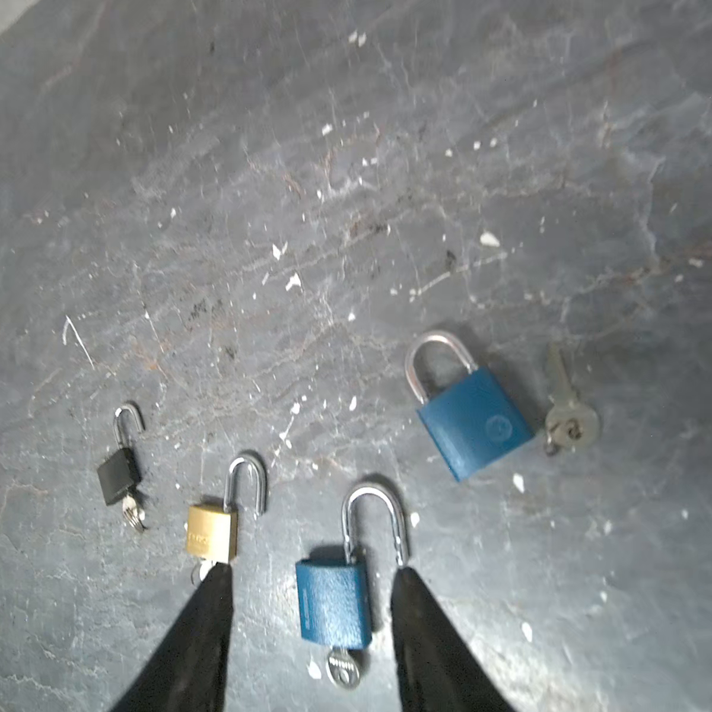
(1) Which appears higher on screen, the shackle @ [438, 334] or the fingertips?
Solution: The shackle @ [438, 334] is higher in the photo.
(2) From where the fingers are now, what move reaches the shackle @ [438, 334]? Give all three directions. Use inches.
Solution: For the tool tip to get to the shackle @ [438, 334], move it 2 inches to the right, 0 inches up and 4 inches forward.
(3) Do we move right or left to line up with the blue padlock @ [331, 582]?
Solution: To bring the tool in line with the blue padlock @ [331, 582], nudge it right.
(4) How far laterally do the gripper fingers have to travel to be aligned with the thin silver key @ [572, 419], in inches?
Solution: Relative to the jaws, the side-to-side position of the thin silver key @ [572, 419] is 4 inches to the right.
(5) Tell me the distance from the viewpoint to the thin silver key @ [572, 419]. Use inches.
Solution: The distance between the lens and the thin silver key @ [572, 419] is 6 inches.
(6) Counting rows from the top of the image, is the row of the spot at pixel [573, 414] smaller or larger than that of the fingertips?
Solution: The row number is smaller for the spot at pixel [573, 414].
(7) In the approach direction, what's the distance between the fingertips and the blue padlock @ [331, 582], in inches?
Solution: The blue padlock @ [331, 582] lies ahead of the gripper tips, along the gripper axis, by 3 inches.
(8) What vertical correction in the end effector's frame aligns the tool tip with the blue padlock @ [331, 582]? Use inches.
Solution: The gripper's vertical error to the blue padlock @ [331, 582], expressed in its own frame, is 4 inches down.
